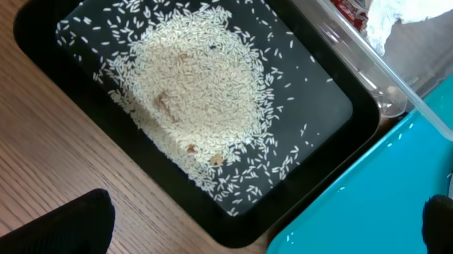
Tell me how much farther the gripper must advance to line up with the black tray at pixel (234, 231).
About 0.150m.

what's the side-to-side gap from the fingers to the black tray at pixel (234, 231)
Roughly 0.034m to the left for the black tray at pixel (234, 231).

